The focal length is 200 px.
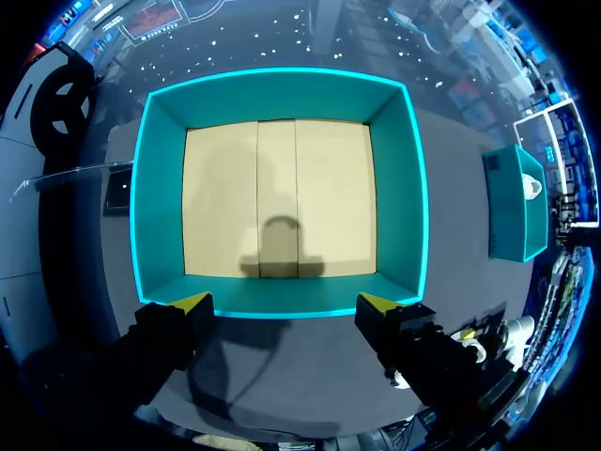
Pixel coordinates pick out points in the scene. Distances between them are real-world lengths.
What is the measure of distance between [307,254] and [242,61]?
0.436m

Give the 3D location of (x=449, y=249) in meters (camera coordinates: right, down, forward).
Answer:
(0.357, 0.056, 0.352)

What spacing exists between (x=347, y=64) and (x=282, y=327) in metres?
0.577

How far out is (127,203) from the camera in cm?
31.8

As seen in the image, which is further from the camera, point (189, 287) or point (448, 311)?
point (448, 311)

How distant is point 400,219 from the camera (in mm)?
259

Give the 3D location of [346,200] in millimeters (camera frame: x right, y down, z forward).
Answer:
(90, -42, 335)

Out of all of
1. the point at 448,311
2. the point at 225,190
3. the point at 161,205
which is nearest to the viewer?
the point at 161,205

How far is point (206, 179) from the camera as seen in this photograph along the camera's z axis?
325 mm

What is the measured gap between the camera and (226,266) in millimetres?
329

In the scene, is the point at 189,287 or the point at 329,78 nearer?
the point at 329,78

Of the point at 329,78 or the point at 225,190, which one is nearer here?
the point at 329,78

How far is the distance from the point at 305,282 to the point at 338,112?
0.293 meters

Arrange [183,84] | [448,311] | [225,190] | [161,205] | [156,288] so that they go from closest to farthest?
[183,84] < [156,288] < [161,205] < [225,190] < [448,311]

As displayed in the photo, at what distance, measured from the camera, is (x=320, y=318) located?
341 mm

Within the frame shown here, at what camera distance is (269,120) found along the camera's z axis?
327 millimetres

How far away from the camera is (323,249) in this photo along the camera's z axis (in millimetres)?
335

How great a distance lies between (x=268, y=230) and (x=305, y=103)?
0.219 metres

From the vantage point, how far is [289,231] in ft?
1.090

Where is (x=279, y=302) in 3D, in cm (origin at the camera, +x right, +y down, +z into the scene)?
(-1.7, 9.3, 22.8)

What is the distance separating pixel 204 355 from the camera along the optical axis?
333 millimetres

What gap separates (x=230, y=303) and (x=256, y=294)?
0.044 m

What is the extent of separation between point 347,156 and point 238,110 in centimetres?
20.7
